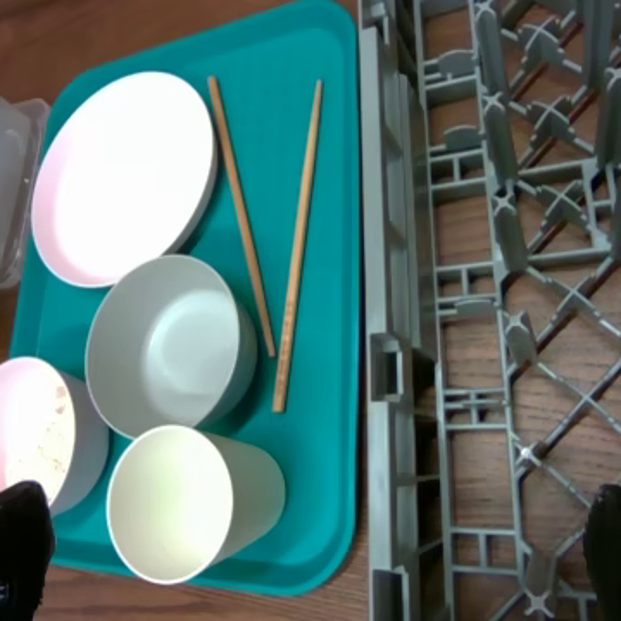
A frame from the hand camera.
how far the white bowl near column 173, row 333 from gripper fingers
[cm]
Roughly 32.5 cm.
